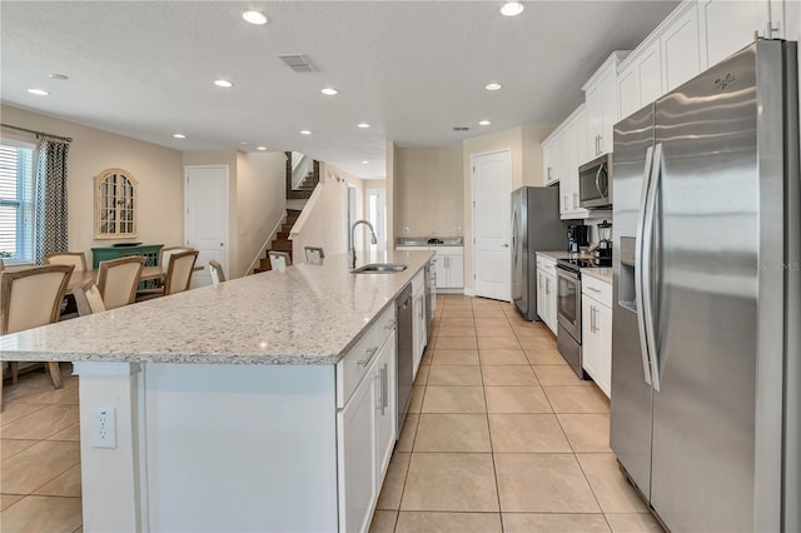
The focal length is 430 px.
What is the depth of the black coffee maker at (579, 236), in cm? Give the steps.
Edges: (578, 224), (578, 253)
True span ≈ 34.0 cm
Span in pixels = 253 - 224 = 29 px
Depth = focal length × true span / span in pixels = 430 × 34.0 / 29 = 504.1 cm
